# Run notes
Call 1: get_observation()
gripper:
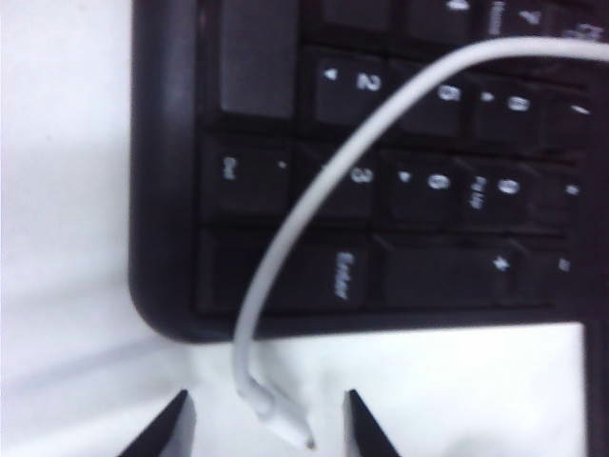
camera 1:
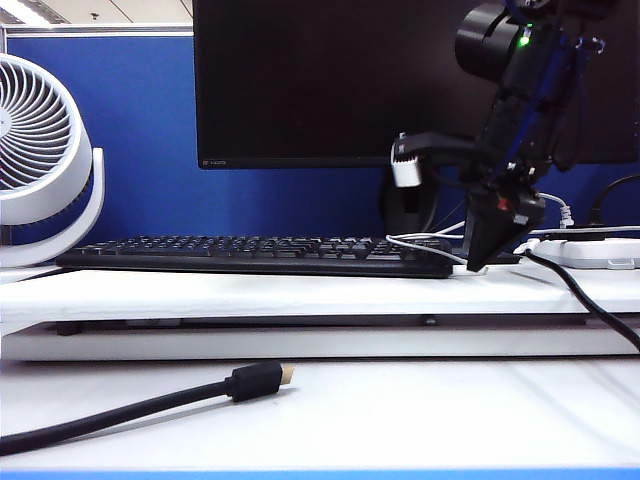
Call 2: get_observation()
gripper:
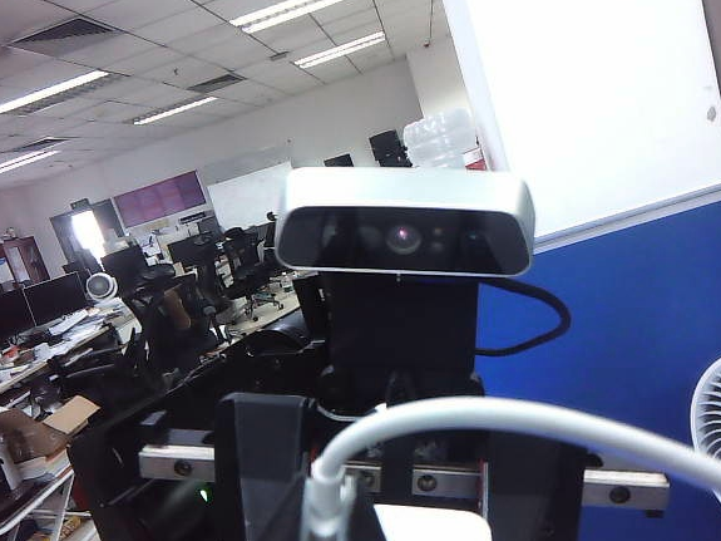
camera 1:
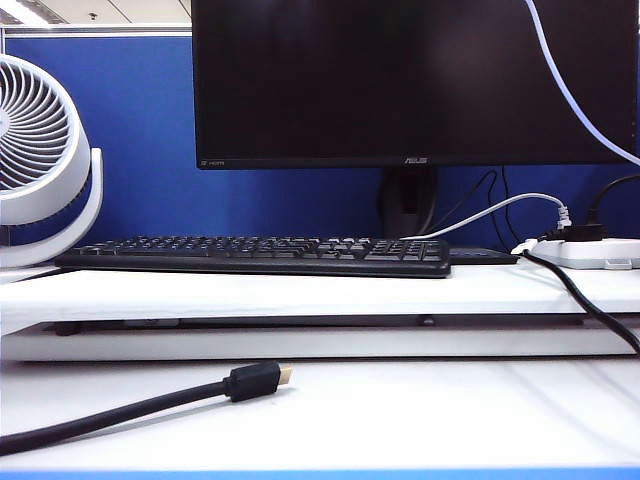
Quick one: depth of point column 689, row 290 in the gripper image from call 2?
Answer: 63.5 centimeters
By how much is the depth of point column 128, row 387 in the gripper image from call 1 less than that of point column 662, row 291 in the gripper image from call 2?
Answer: 53.2 centimeters
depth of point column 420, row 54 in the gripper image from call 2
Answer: 663.0 centimeters
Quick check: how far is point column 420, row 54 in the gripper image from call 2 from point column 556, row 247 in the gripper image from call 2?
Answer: 651.1 centimeters
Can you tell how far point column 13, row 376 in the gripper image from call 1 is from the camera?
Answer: 9.4 centimeters
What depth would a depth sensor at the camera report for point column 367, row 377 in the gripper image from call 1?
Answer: 13.4 centimeters
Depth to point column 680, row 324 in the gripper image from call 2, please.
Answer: 64.2 centimeters
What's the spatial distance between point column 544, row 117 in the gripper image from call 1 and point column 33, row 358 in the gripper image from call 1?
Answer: 13.3 centimeters
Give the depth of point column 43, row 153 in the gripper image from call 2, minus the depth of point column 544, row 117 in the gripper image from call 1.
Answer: 647.0 centimeters
